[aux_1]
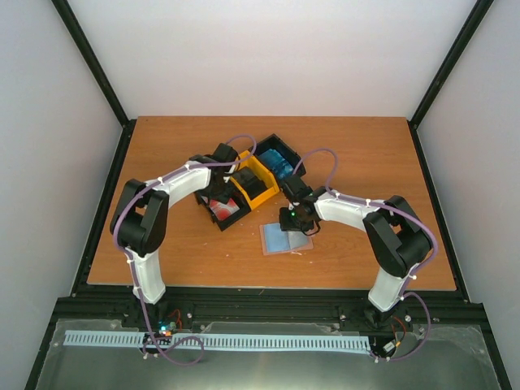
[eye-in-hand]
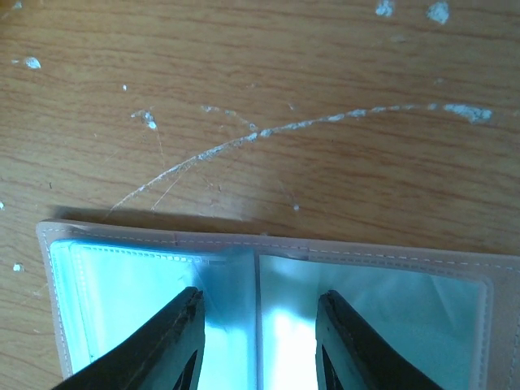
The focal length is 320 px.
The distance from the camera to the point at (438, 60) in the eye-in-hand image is 7.7 cm.
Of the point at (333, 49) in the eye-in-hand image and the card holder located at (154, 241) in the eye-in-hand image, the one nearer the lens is the point at (333, 49) in the eye-in-hand image.
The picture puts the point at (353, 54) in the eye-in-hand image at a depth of 8.2 cm.
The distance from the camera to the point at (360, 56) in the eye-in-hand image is 8.2 cm.
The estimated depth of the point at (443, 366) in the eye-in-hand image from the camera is 9.3 cm.
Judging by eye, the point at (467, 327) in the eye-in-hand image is 8.9 cm from the camera.
